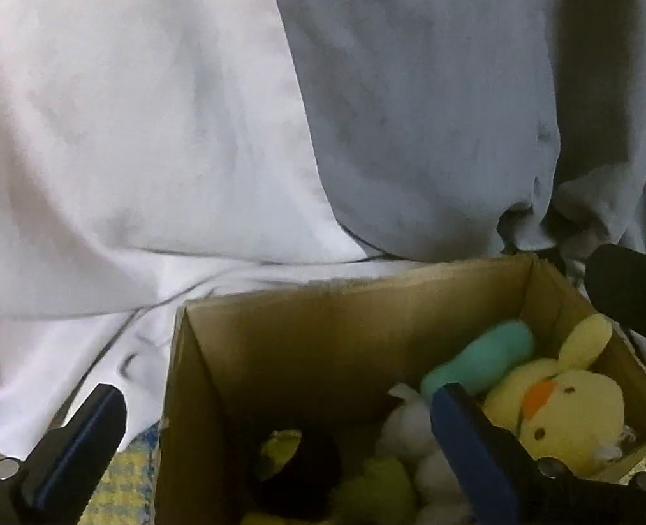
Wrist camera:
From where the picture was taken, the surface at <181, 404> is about 16.7 centimetres away.
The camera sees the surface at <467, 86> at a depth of 24.1 centimetres.
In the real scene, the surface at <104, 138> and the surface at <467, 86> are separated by 24.7 centimetres, point to point.
